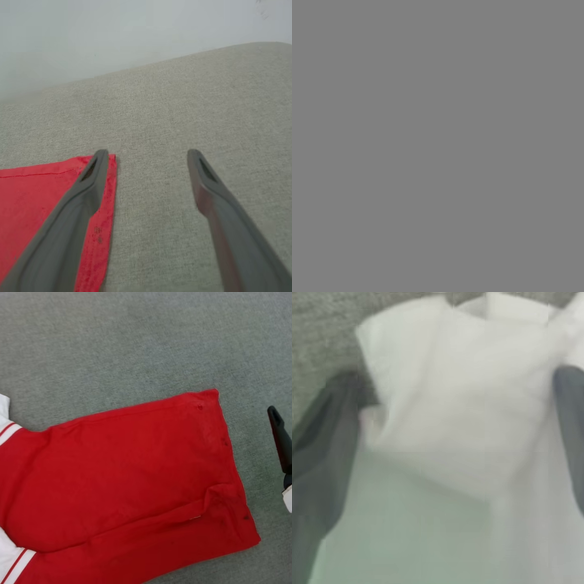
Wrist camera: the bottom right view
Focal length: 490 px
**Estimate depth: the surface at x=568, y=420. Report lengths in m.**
0.09

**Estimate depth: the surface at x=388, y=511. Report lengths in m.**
0.11

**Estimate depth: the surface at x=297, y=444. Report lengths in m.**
0.08

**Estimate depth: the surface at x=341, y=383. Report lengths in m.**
0.10

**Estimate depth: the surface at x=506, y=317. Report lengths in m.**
0.10

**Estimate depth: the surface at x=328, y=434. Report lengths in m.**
0.09

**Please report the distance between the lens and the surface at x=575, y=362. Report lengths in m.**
0.10

